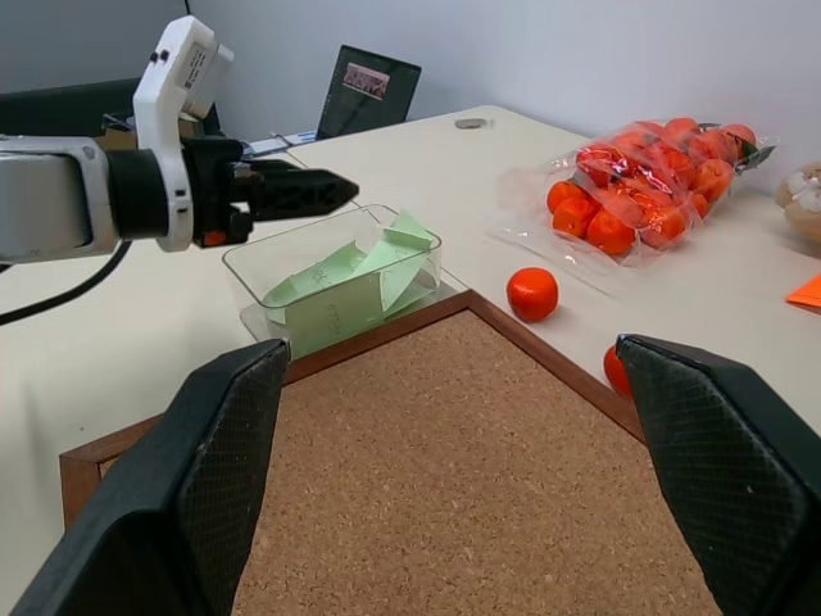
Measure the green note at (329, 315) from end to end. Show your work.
Physical size ≈ 7.3 cm
Endpoints: (288, 333), (380, 295)
Apparent size = √((380 - 288)² + (333 - 295)²) = 100 px
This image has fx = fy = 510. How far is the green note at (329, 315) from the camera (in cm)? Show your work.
Depth = focal length · physical size / apparent size = 510 · 7.3 / 100 = 37.2 cm
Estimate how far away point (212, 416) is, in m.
0.067
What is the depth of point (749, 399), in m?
0.069
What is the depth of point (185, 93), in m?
0.268
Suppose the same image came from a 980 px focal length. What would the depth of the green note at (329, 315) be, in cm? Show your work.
Depth = focal length · physical size / apparent size = 980 · 7.3 / 100 = 71.5 cm
